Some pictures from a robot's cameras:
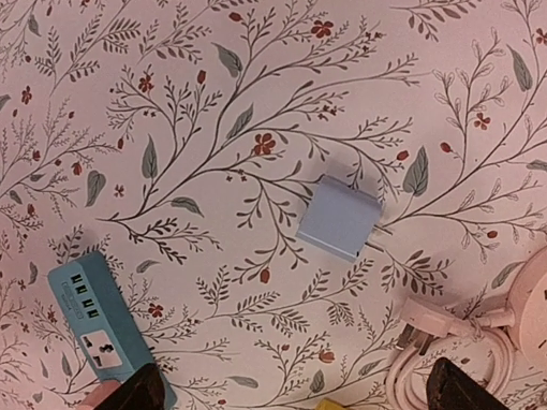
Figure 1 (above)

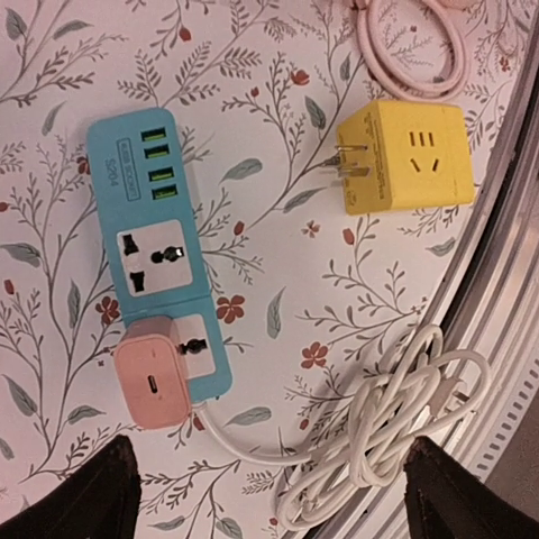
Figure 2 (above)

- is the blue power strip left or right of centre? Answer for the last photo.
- Left
